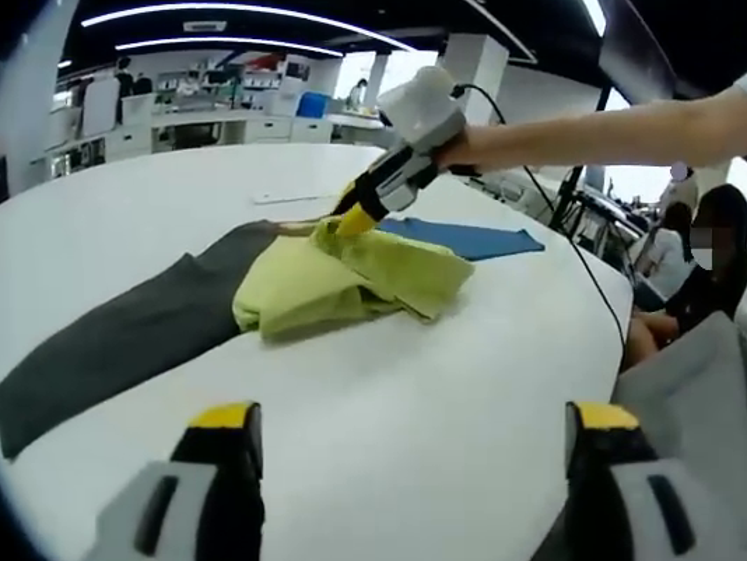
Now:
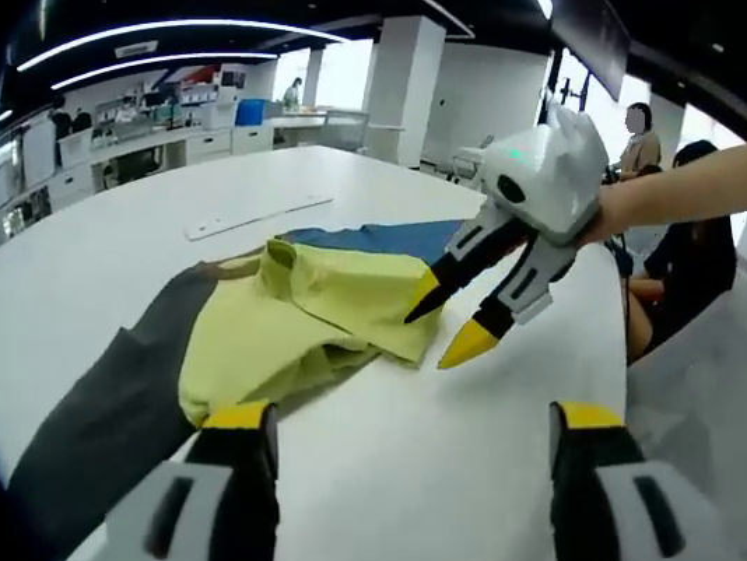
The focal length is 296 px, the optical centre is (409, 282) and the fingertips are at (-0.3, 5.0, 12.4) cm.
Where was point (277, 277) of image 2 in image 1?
[327, 240]
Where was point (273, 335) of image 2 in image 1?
[320, 274]
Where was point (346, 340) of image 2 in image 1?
[379, 289]
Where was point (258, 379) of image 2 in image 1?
[304, 300]
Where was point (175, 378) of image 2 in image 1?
[232, 292]
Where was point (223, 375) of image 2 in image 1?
[273, 295]
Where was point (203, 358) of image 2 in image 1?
[258, 283]
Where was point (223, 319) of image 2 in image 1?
[279, 260]
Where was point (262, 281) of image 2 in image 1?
[315, 241]
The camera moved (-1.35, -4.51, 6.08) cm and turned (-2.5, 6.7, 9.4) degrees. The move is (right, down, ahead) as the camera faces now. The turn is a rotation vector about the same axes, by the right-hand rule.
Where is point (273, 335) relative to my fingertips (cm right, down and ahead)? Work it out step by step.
Match in image 1: (320, 274)
Lens distortion: too large to triangulate
Depth by eye ≈ 23.5 cm
Right of the camera ≈ -11.9 cm
Down from the camera ≈ 4.6 cm
Offset = (right, down, depth) − fingertips = (-11.9, 4.6, 23.5) − (-0.3, 5.0, 12.4) = (-11.6, -0.4, 11.1) cm
Between the fingers? no
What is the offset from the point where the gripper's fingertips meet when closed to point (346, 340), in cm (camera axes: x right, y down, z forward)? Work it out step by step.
Match in image 1: (379, 289)
Lens distortion: small
Corrected for the turn = (379, 289) rotated by (2.5, -6.7, -9.4) degrees = (344, 284)
Parallax in y = 284 − 340 = -56 px
Pixels from centre = 284 − 282 = 2 px
Depth = (focal length × move down − pixels from centre × move ahead) ÷ parallax = (296 × (-4.51) − 2 × 6.08) ÷ (-56) = (-1334.96 − 12.16) ÷ (-56) = -1347.12 ÷ (-56) = 24.1 cm
Right of the camera ≈ -5.3 cm
Down from the camera ≈ 4.8 cm
Offset = (right, down, depth) − fingertips = (-5.3, 4.8, 24.1) − (-0.3, 5.0, 12.4) = (-5.0, -0.2, 11.7) cm
Between the fingers? no
